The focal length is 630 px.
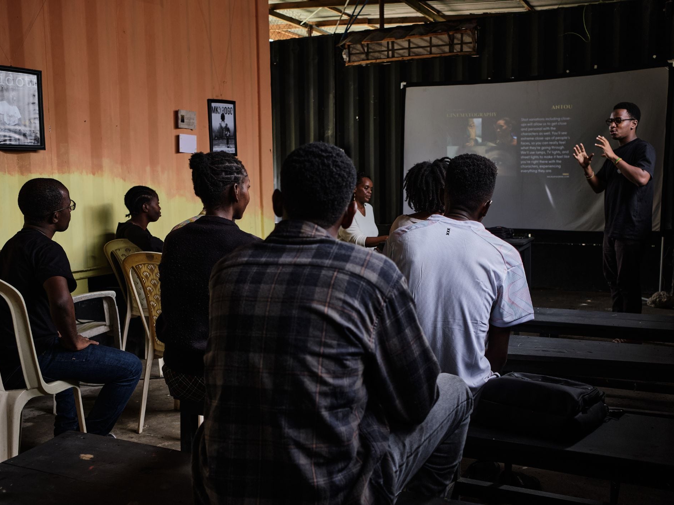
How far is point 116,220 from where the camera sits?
4.54 metres

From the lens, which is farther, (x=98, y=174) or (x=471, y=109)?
(x=471, y=109)

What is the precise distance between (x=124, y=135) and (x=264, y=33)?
80.1 inches

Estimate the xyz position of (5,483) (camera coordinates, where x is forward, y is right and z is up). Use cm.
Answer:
(166, -88, -61)

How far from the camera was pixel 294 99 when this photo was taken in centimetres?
813

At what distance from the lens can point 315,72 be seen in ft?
26.2

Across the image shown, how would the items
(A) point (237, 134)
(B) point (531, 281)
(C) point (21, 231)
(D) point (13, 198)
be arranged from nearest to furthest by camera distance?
(C) point (21, 231) < (D) point (13, 198) < (A) point (237, 134) < (B) point (531, 281)

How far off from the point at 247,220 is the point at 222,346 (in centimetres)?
462

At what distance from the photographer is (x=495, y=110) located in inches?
282

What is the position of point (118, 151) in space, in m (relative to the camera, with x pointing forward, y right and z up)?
(4.54, -1.59, 0.73)

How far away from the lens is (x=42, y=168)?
13.0 ft

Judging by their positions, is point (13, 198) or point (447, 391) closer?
point (447, 391)

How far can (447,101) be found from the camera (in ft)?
24.2

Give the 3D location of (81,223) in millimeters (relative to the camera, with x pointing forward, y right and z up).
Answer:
(4282, -1751, 200)

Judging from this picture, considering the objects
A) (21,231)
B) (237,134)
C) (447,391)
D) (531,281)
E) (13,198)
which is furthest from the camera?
(531,281)

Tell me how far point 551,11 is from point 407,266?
5842 mm

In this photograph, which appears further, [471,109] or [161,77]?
[471,109]

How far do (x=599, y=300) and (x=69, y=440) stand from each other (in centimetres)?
588

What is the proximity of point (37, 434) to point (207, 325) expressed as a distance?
174 centimetres

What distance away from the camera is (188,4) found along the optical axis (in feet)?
16.8

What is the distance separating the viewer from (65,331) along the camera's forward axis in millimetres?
2514

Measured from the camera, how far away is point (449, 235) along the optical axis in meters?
1.99

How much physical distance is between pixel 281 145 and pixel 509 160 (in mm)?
2955
